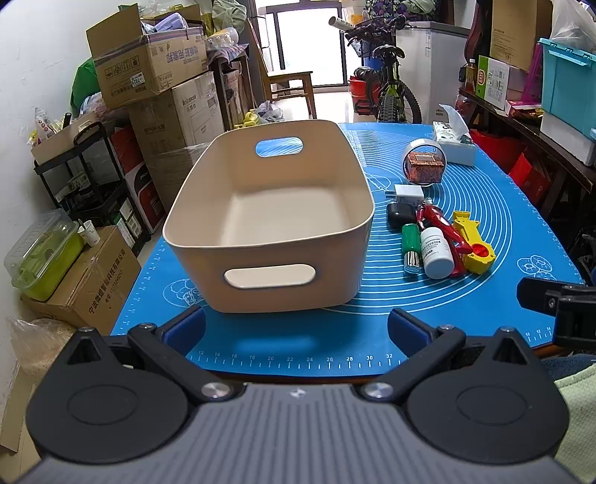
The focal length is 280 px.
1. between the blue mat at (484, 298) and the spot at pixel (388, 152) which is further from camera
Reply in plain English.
Depth comparison of the blue mat at (484, 298) and the spot at pixel (388, 152): the farther is the spot at pixel (388, 152).
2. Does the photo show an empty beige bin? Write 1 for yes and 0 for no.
1
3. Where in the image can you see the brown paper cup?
I can't answer that: there isn't a brown paper cup in the photo.
